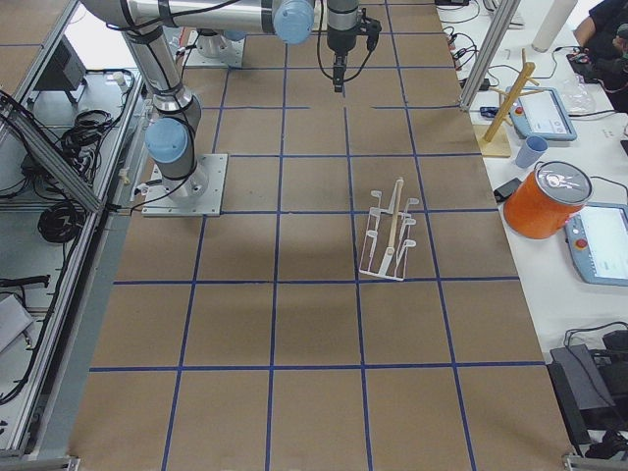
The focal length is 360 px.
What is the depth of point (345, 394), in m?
0.910
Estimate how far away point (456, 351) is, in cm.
95.9
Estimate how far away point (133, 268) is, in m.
1.085
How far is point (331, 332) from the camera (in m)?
0.989
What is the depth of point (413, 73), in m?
1.516
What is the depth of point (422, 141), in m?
1.331
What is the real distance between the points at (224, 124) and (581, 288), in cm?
133.9
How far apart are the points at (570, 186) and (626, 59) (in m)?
0.962
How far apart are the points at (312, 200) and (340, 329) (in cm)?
43.2
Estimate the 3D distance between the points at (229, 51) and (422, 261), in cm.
121.3
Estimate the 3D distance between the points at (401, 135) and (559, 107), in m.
0.711
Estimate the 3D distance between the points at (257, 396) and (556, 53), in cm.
196.9
